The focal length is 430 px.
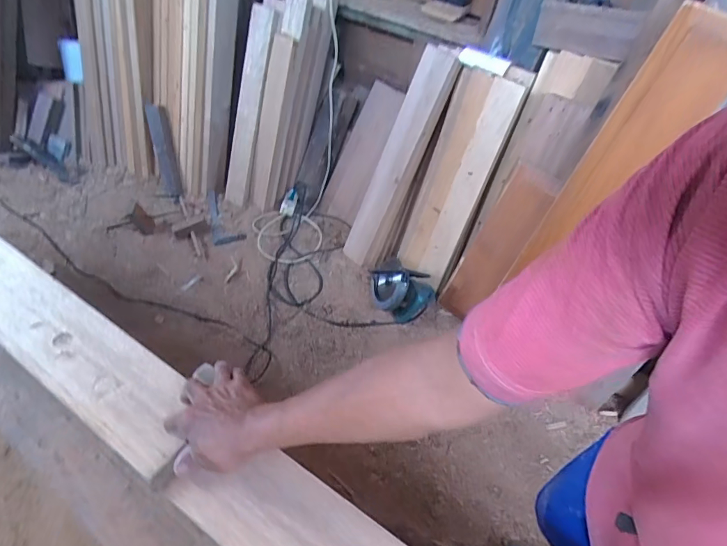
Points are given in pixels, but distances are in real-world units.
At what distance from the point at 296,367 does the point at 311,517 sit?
91.2 centimetres

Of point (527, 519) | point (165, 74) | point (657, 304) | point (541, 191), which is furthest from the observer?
point (165, 74)

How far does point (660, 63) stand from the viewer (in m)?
0.934

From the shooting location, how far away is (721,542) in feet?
0.869

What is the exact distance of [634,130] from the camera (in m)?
0.991

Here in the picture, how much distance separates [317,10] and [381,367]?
135.9 centimetres

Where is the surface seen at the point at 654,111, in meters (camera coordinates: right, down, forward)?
(0.647, -0.358, 0.959)

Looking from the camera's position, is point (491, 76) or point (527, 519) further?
point (491, 76)

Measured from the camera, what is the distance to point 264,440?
46.3 cm

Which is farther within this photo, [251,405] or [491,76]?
[491,76]

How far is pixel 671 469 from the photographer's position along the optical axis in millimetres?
311

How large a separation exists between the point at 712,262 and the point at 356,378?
290 millimetres

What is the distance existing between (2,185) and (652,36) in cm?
225.7

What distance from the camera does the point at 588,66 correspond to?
3.973ft

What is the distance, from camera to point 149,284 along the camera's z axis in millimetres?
1531

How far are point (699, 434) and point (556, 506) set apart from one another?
49.9cm

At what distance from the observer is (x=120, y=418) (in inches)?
22.56

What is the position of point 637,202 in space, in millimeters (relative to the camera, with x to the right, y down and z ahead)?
(150, -39, 236)

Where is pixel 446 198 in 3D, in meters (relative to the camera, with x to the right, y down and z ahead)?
(0.286, -0.257, 1.499)

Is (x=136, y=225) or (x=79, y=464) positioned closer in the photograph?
(x=79, y=464)

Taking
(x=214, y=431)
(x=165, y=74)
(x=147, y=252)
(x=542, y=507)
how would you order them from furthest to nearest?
(x=147, y=252)
(x=165, y=74)
(x=542, y=507)
(x=214, y=431)

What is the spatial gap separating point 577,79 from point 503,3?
1.578 feet

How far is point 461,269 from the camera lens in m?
1.478
